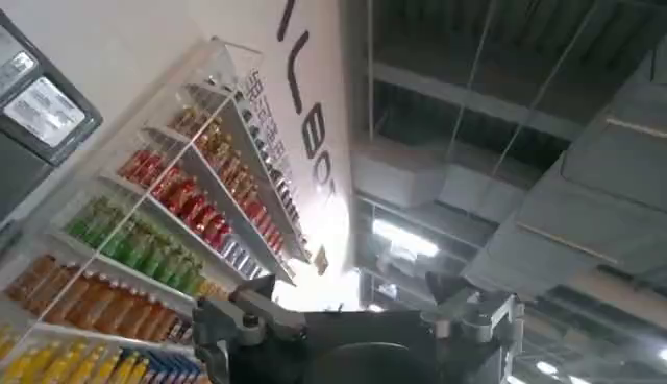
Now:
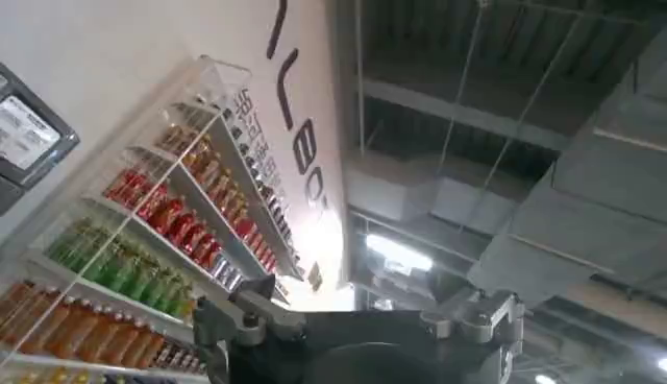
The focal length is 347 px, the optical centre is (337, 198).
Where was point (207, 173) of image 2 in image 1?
[218, 155]
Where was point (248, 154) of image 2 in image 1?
[258, 137]
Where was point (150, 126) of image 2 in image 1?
[163, 108]
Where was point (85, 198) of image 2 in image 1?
[102, 177]
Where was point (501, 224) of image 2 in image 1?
[508, 212]
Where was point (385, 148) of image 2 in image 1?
[393, 134]
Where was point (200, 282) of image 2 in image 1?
[210, 261]
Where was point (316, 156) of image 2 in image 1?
[324, 139]
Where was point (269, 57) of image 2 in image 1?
[280, 40]
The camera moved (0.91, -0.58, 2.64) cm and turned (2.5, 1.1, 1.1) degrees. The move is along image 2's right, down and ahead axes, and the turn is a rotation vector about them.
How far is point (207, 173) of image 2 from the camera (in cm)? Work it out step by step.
Same point in image 1: (218, 155)
Lens distortion: small
Without the rotation = (218, 155) rotated by (-2.5, -1.1, -1.1) degrees = (210, 172)
Shift in x = 210 - 207 = 3 px, too small to triangulate
Estimated depth: about 187.8 cm
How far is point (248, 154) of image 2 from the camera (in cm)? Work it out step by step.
Same point in image 1: (258, 137)
Lens distortion: small
Without the rotation = (258, 137) rotated by (-2.5, -1.1, -1.1) degrees = (250, 154)
Shift in x = 250 - 248 = 2 px, too small to triangulate
Estimated depth: about 208.2 cm
